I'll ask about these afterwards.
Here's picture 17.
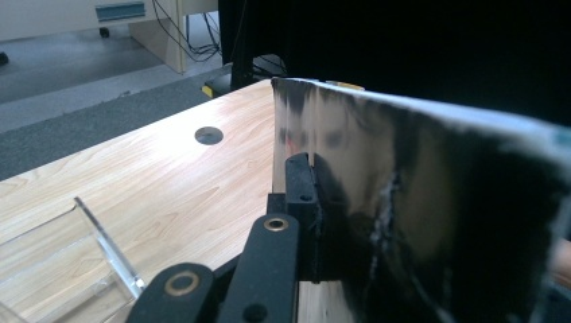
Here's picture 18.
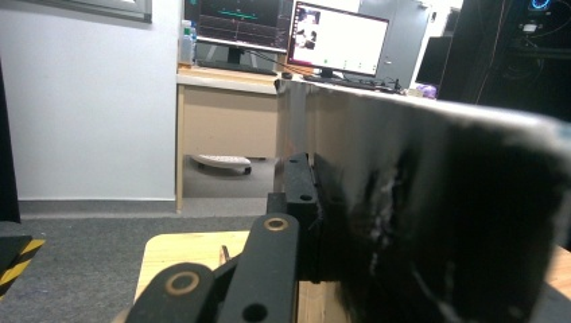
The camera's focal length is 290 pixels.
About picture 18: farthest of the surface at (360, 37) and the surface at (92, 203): surface at (360, 37)
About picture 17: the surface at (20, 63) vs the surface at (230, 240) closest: surface at (230, 240)
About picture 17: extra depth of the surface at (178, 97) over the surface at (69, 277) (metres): 1.25
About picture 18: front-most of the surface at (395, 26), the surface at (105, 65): surface at (105, 65)
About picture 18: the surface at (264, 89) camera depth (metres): 1.44
